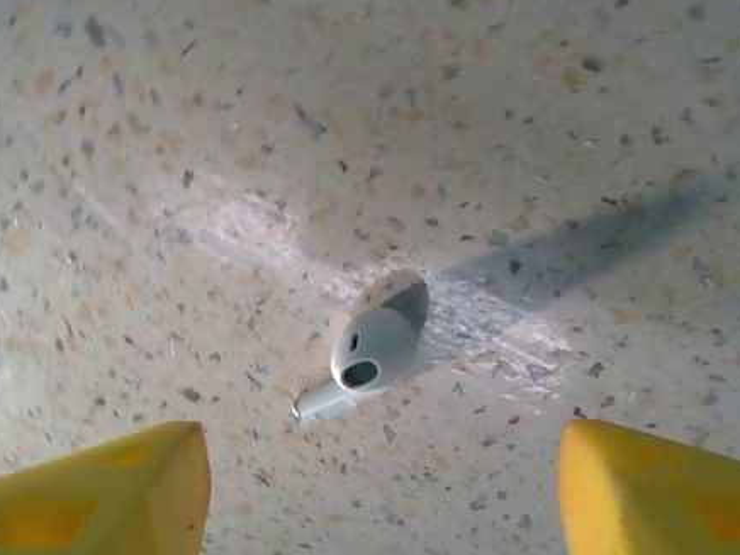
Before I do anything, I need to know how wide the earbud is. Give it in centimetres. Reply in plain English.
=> roughly 1.1 centimetres
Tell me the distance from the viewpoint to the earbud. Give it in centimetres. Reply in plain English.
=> The depth is 10.7 centimetres.
